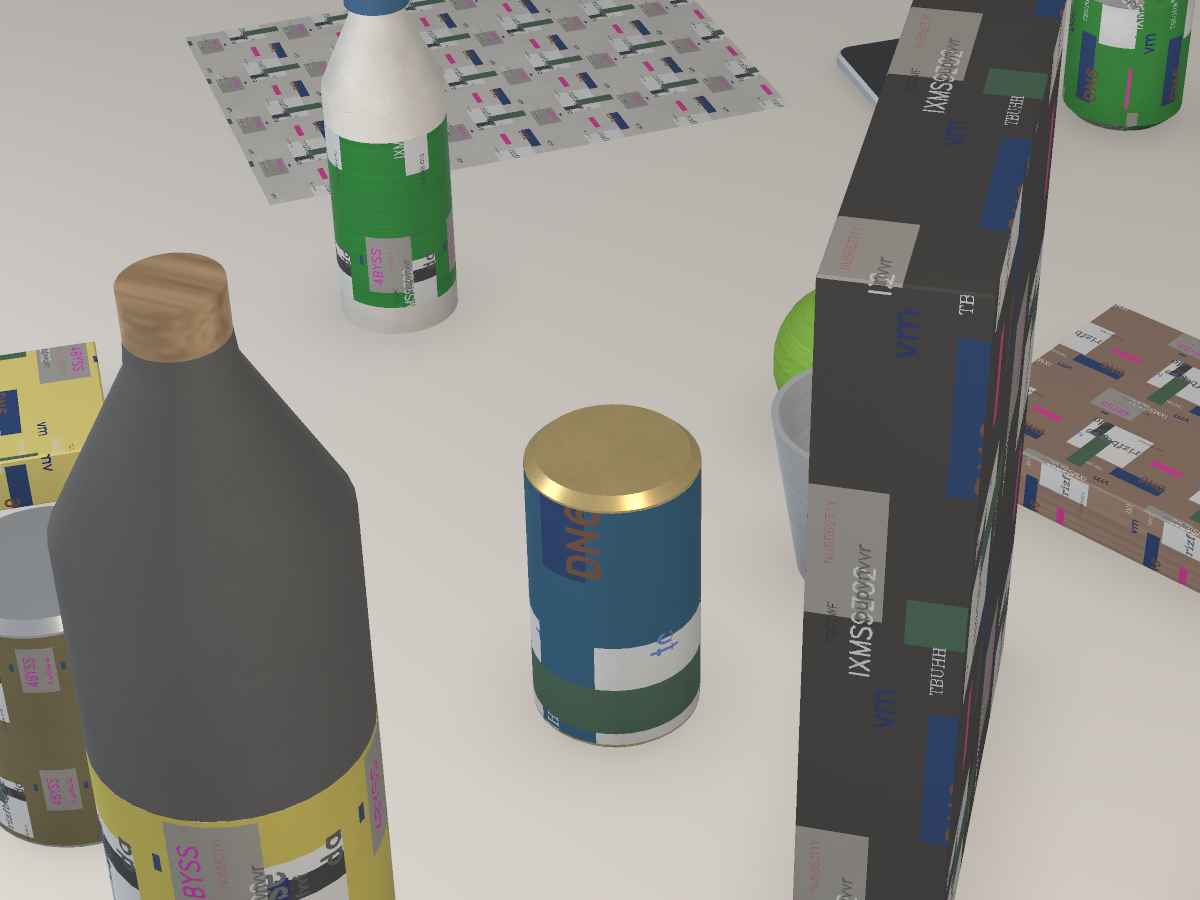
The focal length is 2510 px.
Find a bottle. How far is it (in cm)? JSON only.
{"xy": [217, 620], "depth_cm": 68.1}
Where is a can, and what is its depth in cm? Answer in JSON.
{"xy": [614, 573], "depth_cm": 91.8}
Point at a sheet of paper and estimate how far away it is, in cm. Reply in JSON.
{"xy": [492, 79], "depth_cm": 142.8}
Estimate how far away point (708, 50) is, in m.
1.452
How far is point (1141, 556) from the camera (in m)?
1.056
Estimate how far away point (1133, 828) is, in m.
0.932
